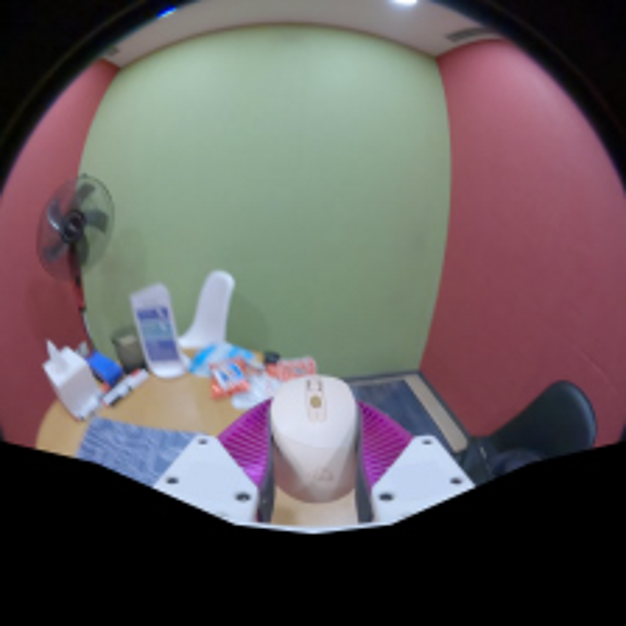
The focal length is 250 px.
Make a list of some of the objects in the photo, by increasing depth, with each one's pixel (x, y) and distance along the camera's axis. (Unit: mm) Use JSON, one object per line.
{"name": "orange snack packet", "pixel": [227, 378], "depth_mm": 476}
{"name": "orange snack packet", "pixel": [294, 367], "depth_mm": 553}
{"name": "blue plastic packet", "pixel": [213, 353], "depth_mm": 599}
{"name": "white chair", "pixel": [213, 303], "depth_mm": 964}

